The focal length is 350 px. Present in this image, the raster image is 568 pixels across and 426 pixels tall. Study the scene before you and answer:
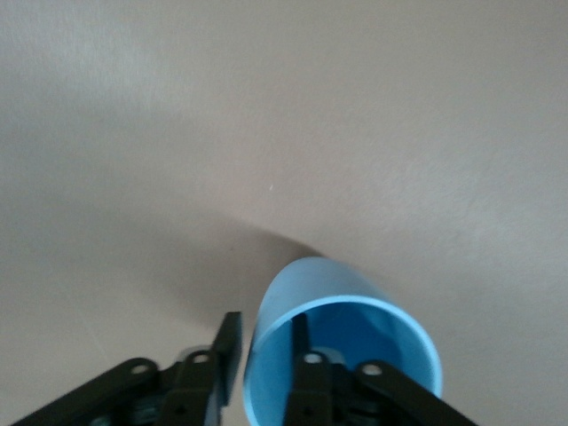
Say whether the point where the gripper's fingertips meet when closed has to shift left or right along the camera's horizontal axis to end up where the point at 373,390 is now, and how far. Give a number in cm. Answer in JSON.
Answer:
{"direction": "right", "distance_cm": 3.6}

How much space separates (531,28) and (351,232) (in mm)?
166

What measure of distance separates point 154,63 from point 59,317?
17.7 centimetres

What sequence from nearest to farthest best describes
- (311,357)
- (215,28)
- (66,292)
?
(311,357), (215,28), (66,292)

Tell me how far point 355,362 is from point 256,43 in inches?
7.80

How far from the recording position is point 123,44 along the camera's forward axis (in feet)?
0.670

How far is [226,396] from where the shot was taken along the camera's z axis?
0.431 ft

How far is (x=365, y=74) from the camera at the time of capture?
21.1 centimetres

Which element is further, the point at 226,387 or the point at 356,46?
the point at 356,46

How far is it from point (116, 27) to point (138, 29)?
13mm

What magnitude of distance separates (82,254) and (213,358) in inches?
5.92

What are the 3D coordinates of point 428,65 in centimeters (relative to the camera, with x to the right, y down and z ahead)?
(8.8, -9.4, 21.1)

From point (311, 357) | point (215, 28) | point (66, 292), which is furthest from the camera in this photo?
point (66, 292)

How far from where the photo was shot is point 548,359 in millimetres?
244

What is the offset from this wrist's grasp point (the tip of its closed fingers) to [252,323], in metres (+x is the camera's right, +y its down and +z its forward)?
(-0.013, 0.010, 0.069)

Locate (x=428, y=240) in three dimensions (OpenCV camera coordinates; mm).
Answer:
(94, 16, 228)

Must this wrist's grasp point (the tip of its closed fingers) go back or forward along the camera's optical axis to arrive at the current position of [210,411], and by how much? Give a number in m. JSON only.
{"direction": "back", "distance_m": 0.069}

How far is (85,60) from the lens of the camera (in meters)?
0.205

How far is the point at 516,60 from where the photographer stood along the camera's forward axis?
0.213 meters

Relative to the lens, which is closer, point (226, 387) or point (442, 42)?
point (226, 387)

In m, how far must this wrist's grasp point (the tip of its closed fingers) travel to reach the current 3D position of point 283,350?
0.032

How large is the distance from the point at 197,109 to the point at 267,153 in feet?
0.166

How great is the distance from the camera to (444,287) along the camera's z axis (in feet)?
0.765

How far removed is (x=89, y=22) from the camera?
20.2 cm

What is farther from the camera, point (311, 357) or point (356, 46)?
point (356, 46)

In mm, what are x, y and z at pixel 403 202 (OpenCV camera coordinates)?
(76, -9, 224)

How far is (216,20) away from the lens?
204 millimetres
